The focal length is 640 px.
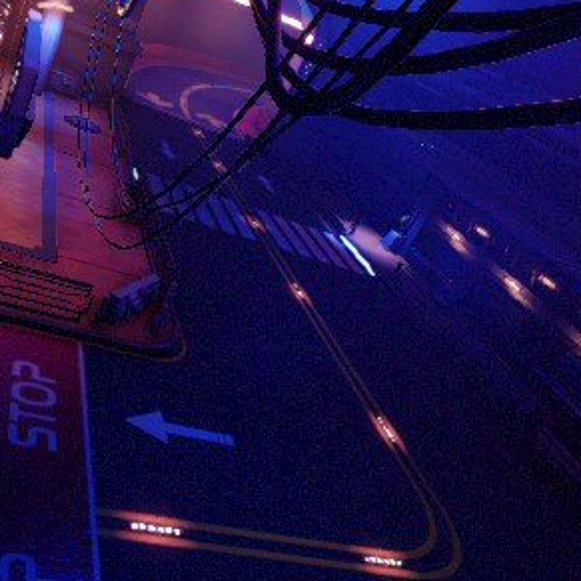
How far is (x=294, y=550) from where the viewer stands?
14.2m

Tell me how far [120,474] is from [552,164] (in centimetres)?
2567

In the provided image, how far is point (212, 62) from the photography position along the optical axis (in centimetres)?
7385

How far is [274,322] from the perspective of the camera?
76.8ft

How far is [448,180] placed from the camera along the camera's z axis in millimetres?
30855

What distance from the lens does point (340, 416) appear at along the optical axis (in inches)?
790

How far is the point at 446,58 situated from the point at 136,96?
43687 millimetres

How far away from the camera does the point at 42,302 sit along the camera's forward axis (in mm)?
16123

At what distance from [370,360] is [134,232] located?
32.7ft

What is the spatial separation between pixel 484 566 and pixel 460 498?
7.83 ft

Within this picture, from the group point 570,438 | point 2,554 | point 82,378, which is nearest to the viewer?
point 2,554

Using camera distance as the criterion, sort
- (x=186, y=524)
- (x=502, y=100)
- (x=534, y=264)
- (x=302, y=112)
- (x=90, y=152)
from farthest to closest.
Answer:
1. (x=502, y=100)
2. (x=534, y=264)
3. (x=90, y=152)
4. (x=186, y=524)
5. (x=302, y=112)

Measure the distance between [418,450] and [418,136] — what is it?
2420 centimetres

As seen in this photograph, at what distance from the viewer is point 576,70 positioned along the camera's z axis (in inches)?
1446

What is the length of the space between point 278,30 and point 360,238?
1307 inches

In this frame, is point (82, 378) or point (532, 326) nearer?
point (82, 378)

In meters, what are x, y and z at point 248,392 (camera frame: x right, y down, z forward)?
(-1.33, 2.90, 18.60)

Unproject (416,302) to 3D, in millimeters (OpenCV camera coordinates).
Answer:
(5688, 509, 32491)

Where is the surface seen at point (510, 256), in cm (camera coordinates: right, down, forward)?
(992, -168, 3266)

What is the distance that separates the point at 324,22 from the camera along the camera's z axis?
4344 cm

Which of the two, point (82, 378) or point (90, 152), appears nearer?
point (82, 378)

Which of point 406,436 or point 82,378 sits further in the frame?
point 406,436

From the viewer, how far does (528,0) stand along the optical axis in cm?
3977
